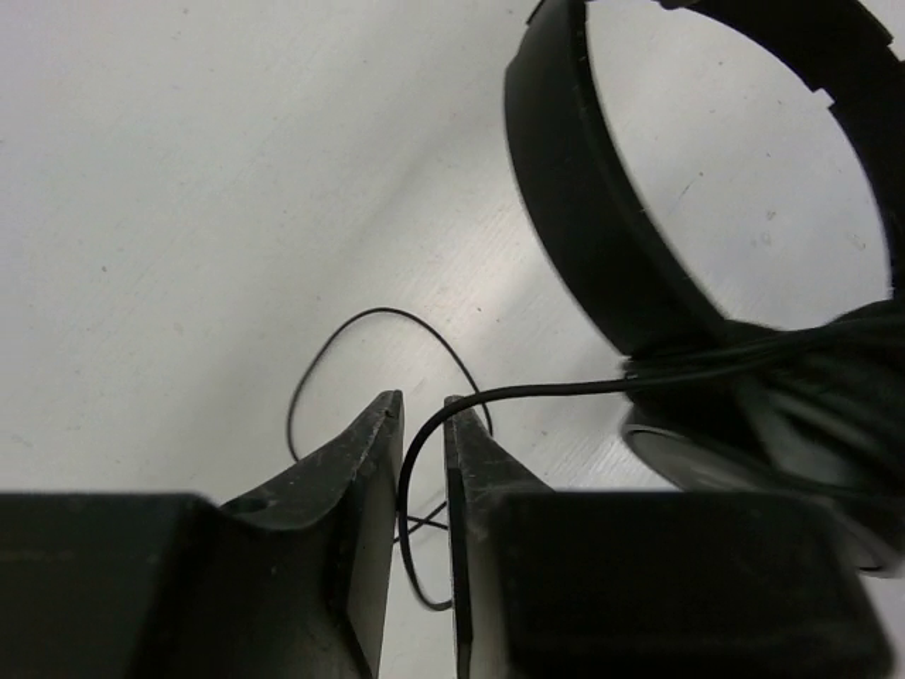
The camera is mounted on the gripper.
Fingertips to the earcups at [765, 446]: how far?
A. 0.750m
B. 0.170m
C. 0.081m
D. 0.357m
C
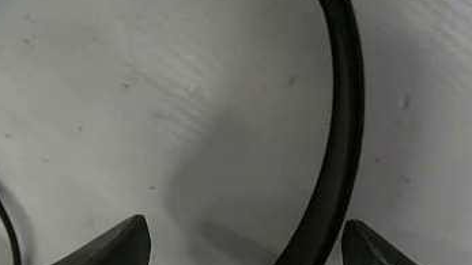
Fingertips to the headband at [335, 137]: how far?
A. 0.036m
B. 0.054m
A
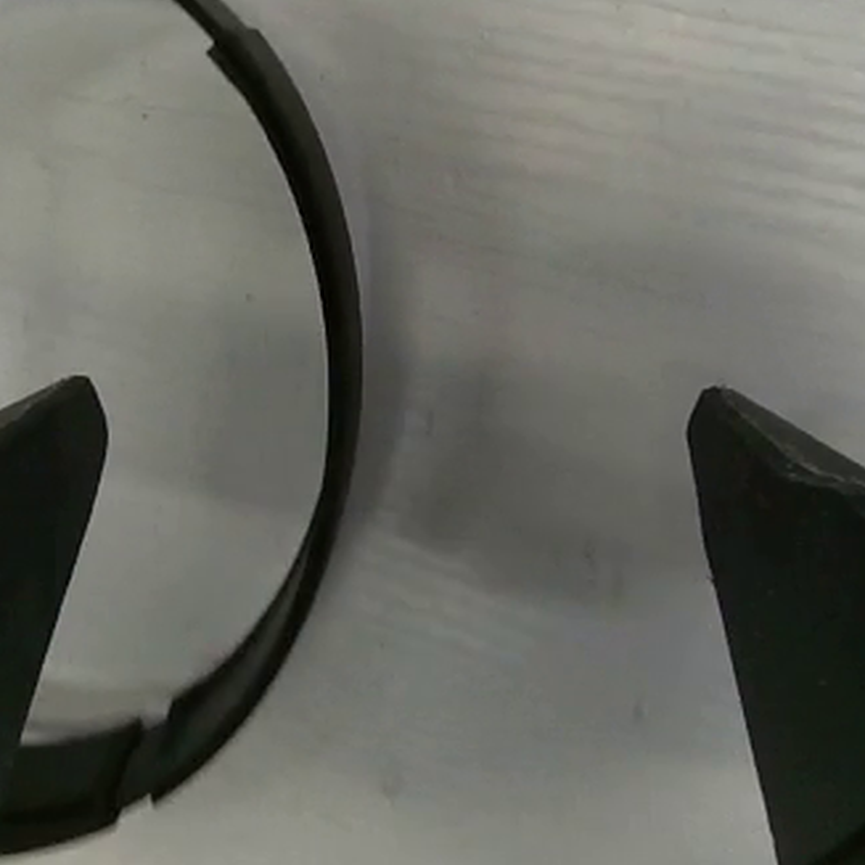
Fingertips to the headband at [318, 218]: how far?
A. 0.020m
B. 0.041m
B
